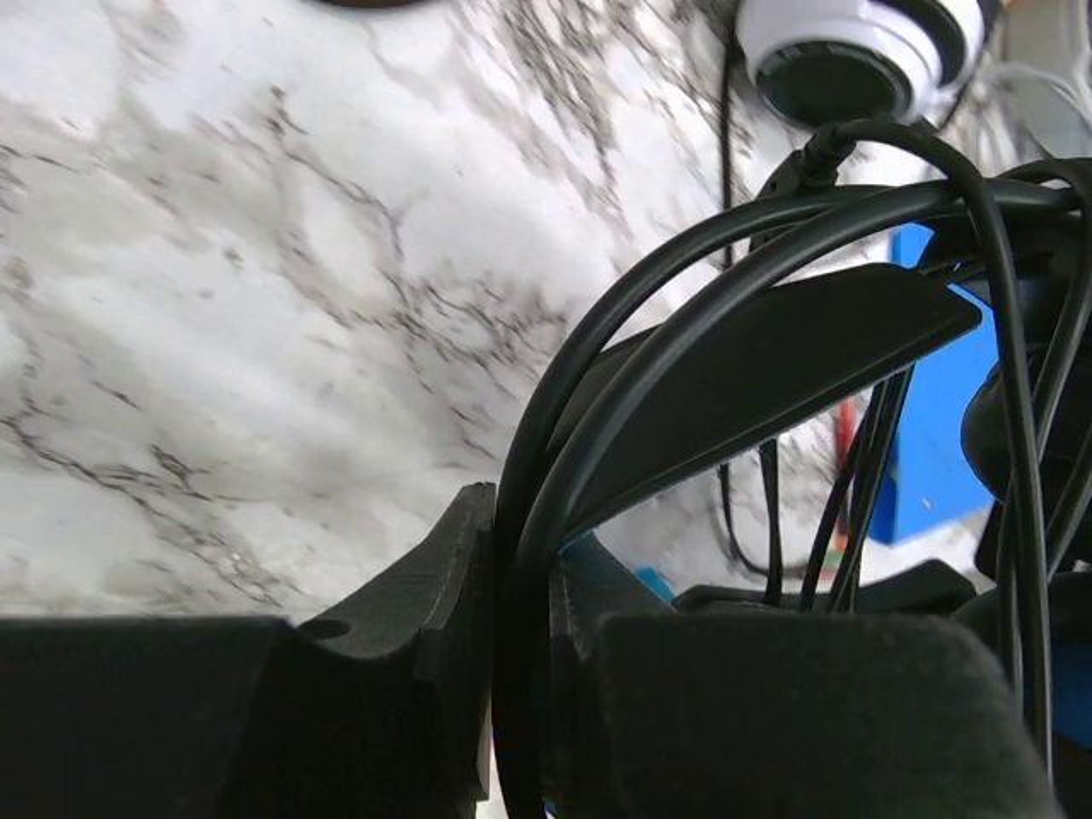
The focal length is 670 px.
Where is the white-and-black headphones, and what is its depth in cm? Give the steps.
Position in the image: (828, 60)
Edge pixels: (746, 63), (975, 63)
Span in the image = 975 - 746 = 229 px
Actual span ≈ 9.0 cm
Distance from the camera = focal length × actual span / span in the image = 670 × 9.0 / 229 = 26.3 cm
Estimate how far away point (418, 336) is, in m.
0.253
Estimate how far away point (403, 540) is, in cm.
26.4
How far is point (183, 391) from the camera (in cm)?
21.1
